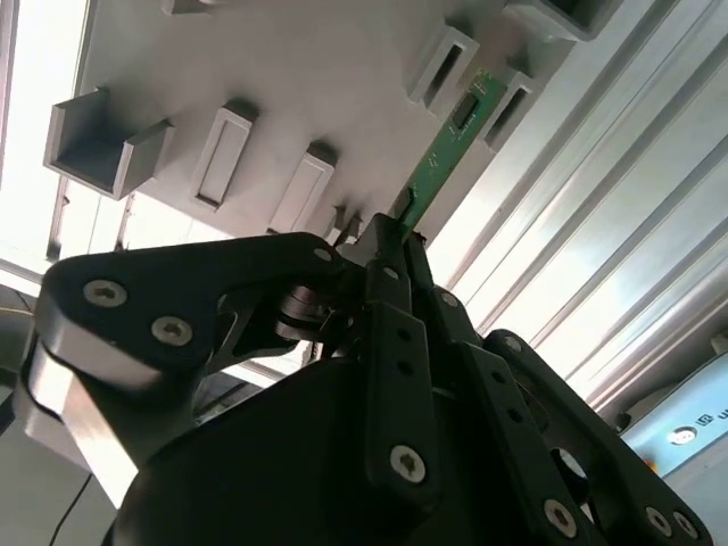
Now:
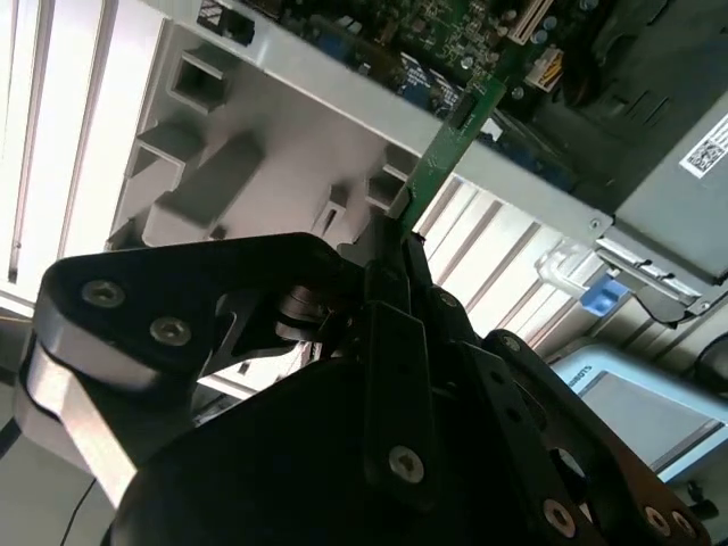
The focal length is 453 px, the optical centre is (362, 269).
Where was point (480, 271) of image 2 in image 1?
[662, 181]
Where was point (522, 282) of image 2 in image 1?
[726, 200]
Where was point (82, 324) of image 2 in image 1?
on the gripper
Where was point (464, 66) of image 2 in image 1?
out of view
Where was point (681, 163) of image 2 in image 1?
out of view
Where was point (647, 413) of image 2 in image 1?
out of view
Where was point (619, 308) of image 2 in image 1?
out of view
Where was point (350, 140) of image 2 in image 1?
out of view
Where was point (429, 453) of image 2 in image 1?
on the gripper
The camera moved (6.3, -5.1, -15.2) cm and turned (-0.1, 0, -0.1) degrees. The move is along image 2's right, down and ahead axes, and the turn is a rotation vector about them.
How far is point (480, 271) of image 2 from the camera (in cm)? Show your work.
Same point in image 1: (662, 181)
Lens distortion: small
Corrected for the turn = (662, 181) rotated by (0.1, 0, 0.1) degrees = (662, 181)
Parallax in x = 662 − 480 = 182 px
Pixels from centre = 662 − 362 = 300 px
Depth = (focal length × move right − pixels from centre × move ahead) ÷ parallax = (453 × 6.3 − 300 × (-15.2)) ÷ 182 = (2853.9 − (-4560)) ÷ 182 = 7413.9 ÷ 182 = 40.7 cm
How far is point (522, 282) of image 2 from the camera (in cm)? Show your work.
Same point in image 1: (726, 200)
Lens distortion: small
Corrected for the turn = (726, 200) rotated by (0.1, 0, 0.1) degrees = (726, 200)
Parallax in x = 726 − 522 = 204 px
Pixels from centre = 726 − 362 = 364 px
Depth = (focal length × move right − pixels from centre × move ahead) ÷ parallax = (453 × 6.3 − 364 × (-15.2)) ÷ 204 = (2853.9 − (-5532.8)) ÷ 204 = 8386.7 ÷ 204 = 41.1 cm
